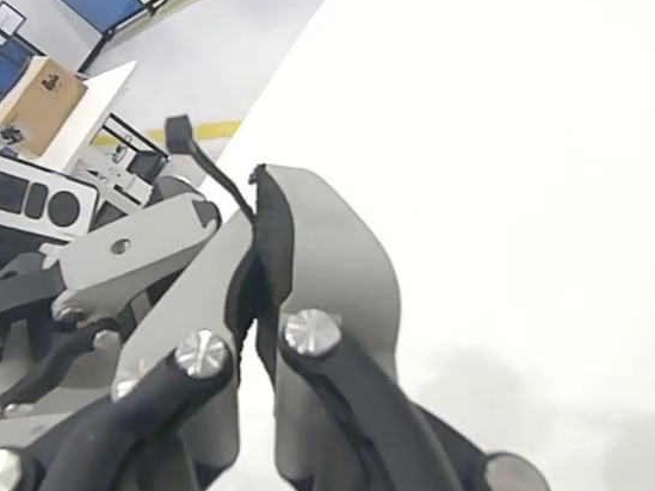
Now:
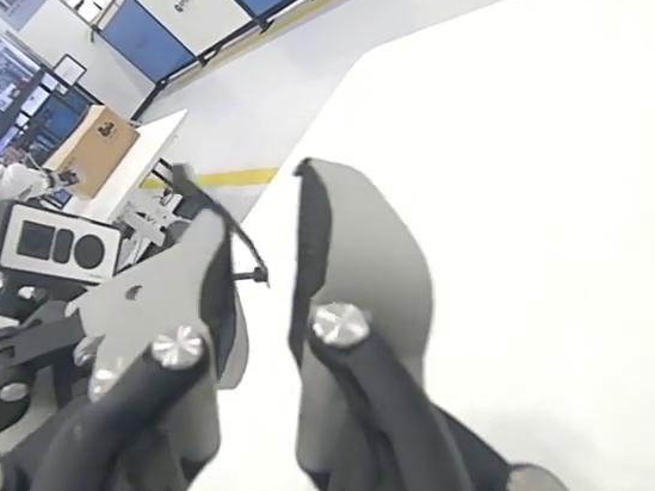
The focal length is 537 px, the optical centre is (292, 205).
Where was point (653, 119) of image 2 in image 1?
[642, 55]
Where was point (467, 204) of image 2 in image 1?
[440, 152]
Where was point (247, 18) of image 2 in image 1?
out of view
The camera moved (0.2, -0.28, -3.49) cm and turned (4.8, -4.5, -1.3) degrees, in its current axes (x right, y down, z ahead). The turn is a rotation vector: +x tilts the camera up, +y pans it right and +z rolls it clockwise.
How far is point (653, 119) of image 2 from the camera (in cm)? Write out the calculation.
Same point in image 1: (642, 55)
Lens distortion: small
Corrected for the turn = (642, 55) rotated by (-4.8, 4.5, 1.3) degrees = (701, 104)
Parallax in x = 701 - 653 = 48 px
Pixels from centre = 701 - 292 = 409 px
Depth = (focal length * move right - pixels from centre * move ahead) / parallax = (537 * 0.2 - 409 * (-3.49)) / 48 = (107.4 - (-1427.41)) / 48 = 1534.81 / 48 = 32.0 cm
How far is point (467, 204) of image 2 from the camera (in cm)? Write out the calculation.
Same point in image 1: (440, 152)
Lens distortion: small
Corrected for the turn = (440, 152) rotated by (-4.8, 4.5, 1.3) degrees = (486, 200)
Parallax in x = 486 - 467 = 19 px
Pixels from centre = 486 - 292 = 194 px
Depth = (focal length * move right - pixels from centre * move ahead) / parallax = (537 * 0.2 - 194 * (-3.49)) / 19 = (107.4 - (-677.06)) / 19 = 784.46 / 19 = 41.3 cm
